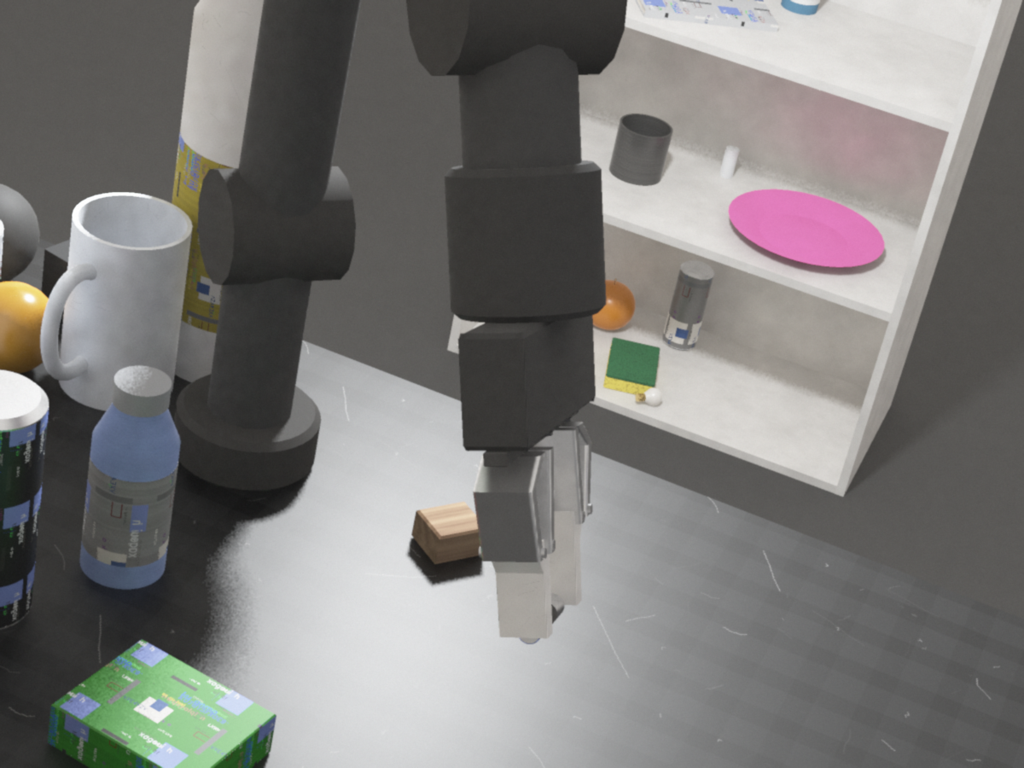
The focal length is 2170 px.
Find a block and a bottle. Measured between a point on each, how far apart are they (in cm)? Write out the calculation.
Block: at (447, 532), depth ≈ 124.7 cm
Bottle: at (130, 483), depth ≈ 114.5 cm
Gap in the image plane ≈ 16.7 cm
Depth gap = 124.7 - 114.5 = 10.2 cm
Straight-line distance = sqrt(gap in the image plane^2 + depth gap^2) = sqrt(16.7^2 + 10.2^2) = 19.6 cm
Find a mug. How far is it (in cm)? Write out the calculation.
Location: (117, 294)
Opposite edges: (100, 409), (127, 193)
Span in pixels = sqrt((127 - 100)^2 + (409 - 193)^2) = 218 px
Physical span ≈ 13.3 cm
Distance from the camera = focal length * physical span / span in pixels = 2170 * 13.3 / 218 = 132.4 cm
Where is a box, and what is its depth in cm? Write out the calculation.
Location: (159, 718)
Opposite edges: (54, 703), (255, 703)
Span in pixels = 255 - 54 = 201 px
Physical span ≈ 9.8 cm
Distance from the camera = focal length * physical span / span in pixels = 2170 * 9.8 / 201 = 105.8 cm
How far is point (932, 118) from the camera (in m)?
2.802
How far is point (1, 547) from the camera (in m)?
1.099
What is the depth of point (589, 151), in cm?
320.7
